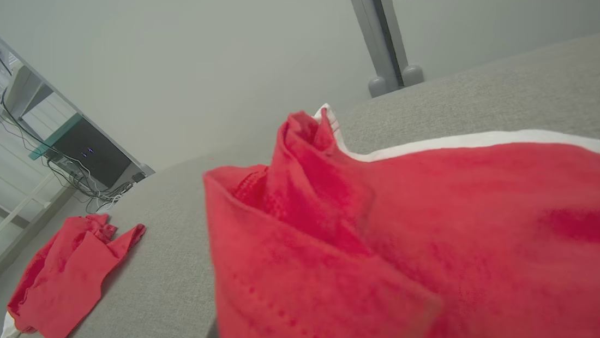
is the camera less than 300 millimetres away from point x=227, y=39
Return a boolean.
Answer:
false
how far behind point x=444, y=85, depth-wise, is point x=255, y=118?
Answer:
approx. 483 millimetres
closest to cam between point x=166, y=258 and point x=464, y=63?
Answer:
point x=166, y=258
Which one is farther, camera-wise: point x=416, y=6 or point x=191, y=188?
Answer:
point x=416, y=6
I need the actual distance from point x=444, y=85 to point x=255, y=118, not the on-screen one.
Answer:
approx. 560 millimetres
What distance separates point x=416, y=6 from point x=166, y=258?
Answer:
approx. 574 millimetres
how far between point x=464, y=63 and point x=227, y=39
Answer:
approx. 501 millimetres
